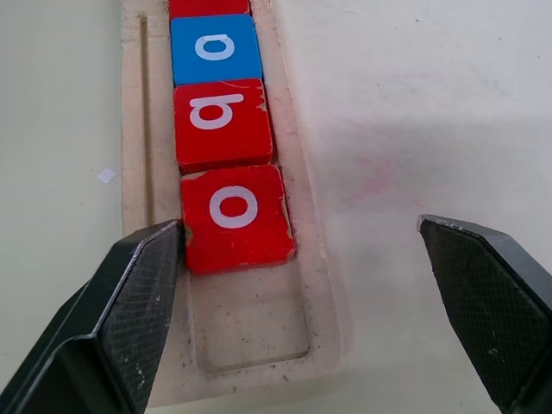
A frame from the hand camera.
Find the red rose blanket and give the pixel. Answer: no red rose blanket in view
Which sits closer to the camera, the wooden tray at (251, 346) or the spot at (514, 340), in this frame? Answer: the spot at (514, 340)
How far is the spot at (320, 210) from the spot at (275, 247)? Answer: ~0.023 meters
